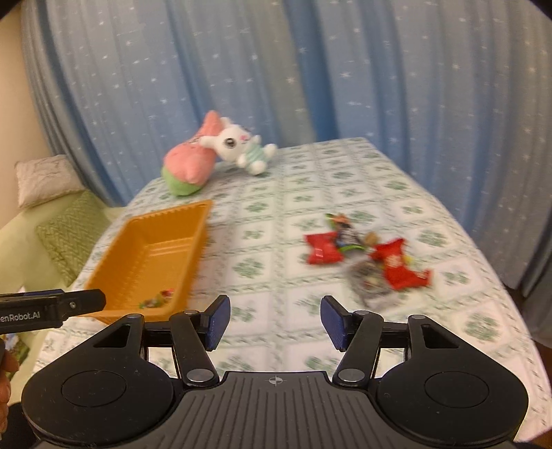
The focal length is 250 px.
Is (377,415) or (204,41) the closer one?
(377,415)

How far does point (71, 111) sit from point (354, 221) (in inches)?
63.01

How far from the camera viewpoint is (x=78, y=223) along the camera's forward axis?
42.28 inches

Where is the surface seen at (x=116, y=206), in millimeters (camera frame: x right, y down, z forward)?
(-997, -203, 1390)

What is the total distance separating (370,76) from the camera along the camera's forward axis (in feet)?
2.23

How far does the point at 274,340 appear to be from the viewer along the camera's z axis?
29.8 cm

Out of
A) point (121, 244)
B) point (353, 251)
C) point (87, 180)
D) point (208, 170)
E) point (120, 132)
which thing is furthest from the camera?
point (87, 180)

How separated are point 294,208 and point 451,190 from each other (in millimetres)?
719

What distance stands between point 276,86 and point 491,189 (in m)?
0.98

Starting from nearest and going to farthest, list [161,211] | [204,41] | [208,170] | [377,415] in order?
[377,415]
[161,211]
[208,170]
[204,41]

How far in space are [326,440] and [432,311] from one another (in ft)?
1.00

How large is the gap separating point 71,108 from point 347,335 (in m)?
1.71

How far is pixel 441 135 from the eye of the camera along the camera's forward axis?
725 millimetres

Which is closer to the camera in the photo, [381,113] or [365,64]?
[365,64]

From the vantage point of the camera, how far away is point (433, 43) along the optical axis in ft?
1.73

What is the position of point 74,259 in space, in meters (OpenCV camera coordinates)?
(-1.036, 0.108, 1.030)

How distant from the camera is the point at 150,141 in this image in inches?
41.32

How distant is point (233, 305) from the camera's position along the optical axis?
0.36 m

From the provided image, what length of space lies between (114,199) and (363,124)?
56.60 inches

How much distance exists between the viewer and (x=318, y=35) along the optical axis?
0.66 m

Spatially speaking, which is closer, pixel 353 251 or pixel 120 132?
pixel 353 251

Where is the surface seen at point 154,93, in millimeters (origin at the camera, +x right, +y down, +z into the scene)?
(-514, -616, 881)

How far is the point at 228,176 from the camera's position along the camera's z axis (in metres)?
0.74
